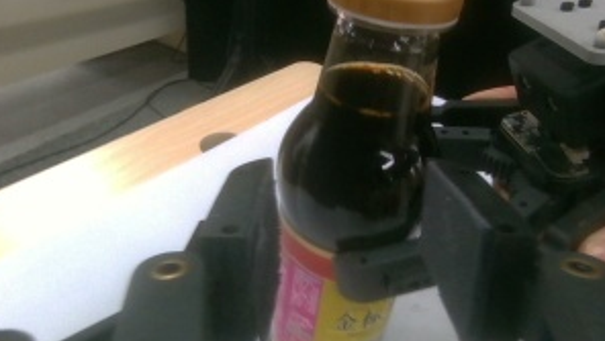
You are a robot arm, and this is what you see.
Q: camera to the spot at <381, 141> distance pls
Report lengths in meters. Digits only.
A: 0.149
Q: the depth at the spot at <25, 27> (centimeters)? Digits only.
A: 132.1
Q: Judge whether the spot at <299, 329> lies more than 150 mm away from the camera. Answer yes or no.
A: Yes.
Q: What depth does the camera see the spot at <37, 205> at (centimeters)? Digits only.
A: 38.3
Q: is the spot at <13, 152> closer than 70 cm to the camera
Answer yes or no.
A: No.
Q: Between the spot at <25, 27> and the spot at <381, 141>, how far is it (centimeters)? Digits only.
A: 151.3
